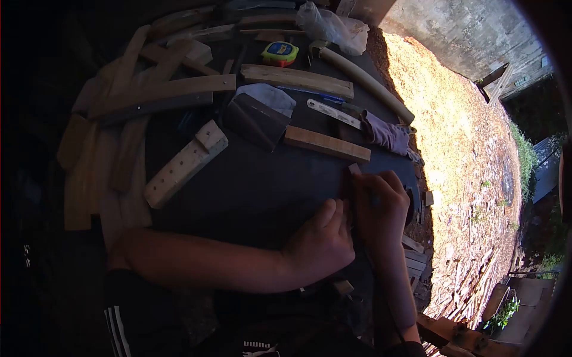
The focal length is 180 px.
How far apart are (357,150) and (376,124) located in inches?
2.63

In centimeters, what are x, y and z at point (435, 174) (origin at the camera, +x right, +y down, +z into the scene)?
(118.4, -7.0, 120.5)

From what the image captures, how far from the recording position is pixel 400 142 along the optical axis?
0.312 metres

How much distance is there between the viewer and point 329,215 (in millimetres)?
212

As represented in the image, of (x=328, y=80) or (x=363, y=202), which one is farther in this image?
(x=328, y=80)

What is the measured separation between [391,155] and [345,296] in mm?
347

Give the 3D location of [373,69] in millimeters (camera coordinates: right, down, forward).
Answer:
(635, -908, 1169)

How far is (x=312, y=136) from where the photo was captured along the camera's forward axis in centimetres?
27.8

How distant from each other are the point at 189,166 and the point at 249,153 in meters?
0.094

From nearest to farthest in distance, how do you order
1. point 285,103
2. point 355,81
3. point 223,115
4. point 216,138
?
point 216,138
point 223,115
point 285,103
point 355,81

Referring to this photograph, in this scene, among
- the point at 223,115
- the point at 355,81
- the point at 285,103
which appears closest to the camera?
the point at 223,115

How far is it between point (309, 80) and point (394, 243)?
314mm

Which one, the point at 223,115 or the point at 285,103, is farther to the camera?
the point at 285,103

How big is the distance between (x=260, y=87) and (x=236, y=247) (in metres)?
0.265

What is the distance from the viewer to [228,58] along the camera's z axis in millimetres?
296

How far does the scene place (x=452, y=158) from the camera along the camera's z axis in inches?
49.91

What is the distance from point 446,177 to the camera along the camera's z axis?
123.2 cm

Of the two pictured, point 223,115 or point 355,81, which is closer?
point 223,115

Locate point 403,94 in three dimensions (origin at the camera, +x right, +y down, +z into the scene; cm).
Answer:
(92.4, -74.3, 121.3)

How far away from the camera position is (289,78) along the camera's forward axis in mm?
301

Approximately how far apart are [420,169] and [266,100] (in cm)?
133.2

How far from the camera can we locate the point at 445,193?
1.224 m

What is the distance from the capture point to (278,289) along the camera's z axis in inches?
7.79
